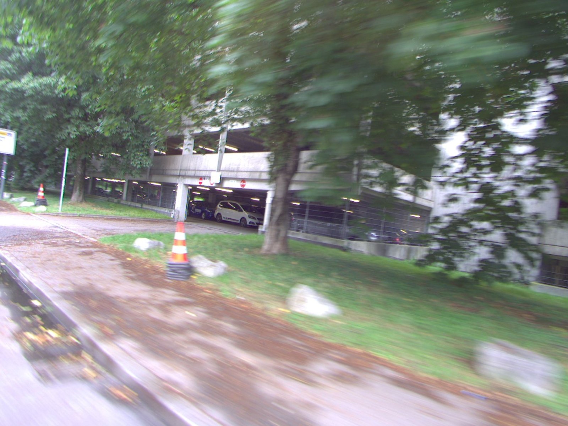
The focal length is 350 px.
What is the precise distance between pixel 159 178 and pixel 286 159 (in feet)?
52.1

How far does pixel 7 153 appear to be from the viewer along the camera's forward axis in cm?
2067

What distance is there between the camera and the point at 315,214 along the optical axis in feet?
44.2

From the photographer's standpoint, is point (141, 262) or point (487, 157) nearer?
point (141, 262)

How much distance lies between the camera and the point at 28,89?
1692 cm

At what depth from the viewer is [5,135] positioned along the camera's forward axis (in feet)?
67.4

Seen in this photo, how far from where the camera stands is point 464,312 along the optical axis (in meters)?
6.07

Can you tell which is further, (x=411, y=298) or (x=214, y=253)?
(x=214, y=253)

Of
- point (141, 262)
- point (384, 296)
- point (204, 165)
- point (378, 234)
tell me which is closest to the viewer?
point (384, 296)

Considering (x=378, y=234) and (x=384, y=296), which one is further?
(x=378, y=234)

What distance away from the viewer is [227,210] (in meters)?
26.3

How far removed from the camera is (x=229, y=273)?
7298 mm

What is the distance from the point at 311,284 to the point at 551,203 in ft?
43.0

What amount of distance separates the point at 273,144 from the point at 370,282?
14.6ft

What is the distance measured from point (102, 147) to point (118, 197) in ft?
20.9

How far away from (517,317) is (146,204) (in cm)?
2253

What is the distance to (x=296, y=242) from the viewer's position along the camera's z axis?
12.9 metres

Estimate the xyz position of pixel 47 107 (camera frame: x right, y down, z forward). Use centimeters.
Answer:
(-1049, -451, 1588)

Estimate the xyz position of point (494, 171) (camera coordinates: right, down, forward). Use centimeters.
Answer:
(440, -83, 726)

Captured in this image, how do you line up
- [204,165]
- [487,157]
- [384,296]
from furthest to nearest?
[204,165] → [487,157] → [384,296]

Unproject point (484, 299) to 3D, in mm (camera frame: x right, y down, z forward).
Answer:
(4326, 1791, 7438)

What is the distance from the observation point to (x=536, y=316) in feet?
20.7

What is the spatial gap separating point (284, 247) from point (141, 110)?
15.1ft
